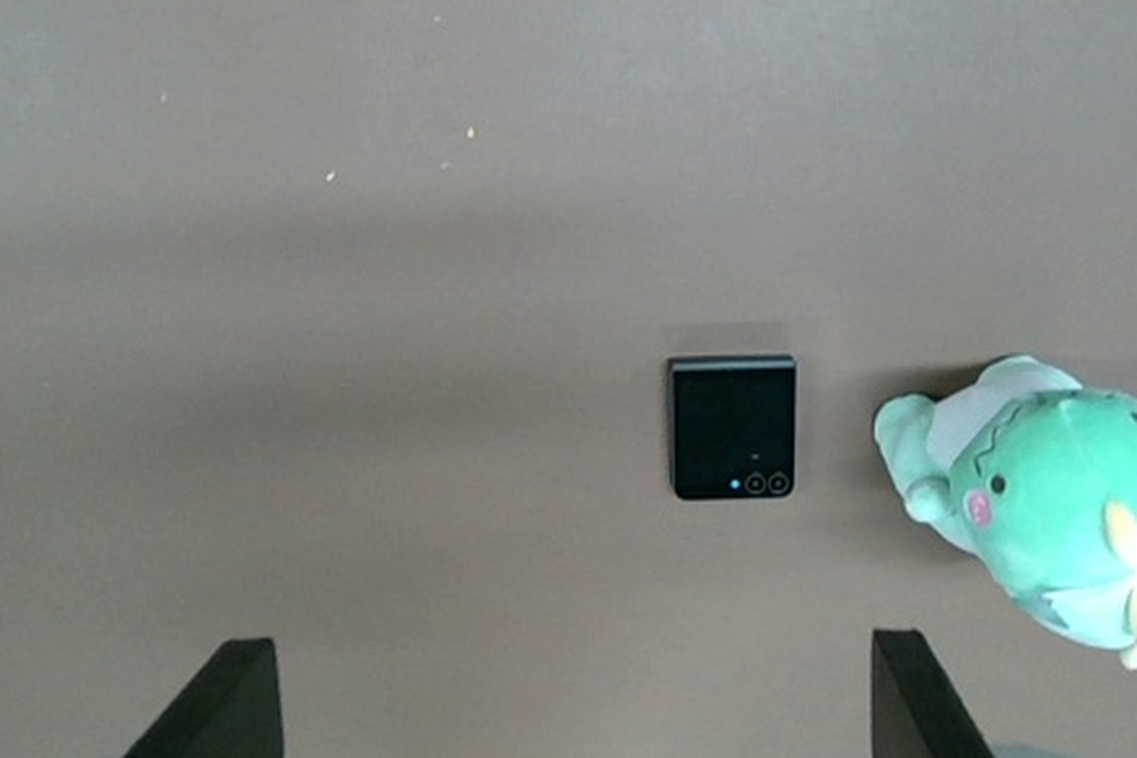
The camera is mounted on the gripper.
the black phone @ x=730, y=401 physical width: 7.1 centimeters
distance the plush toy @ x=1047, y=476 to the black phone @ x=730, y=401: 19.4 centimeters
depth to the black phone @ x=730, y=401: 57.0 centimeters
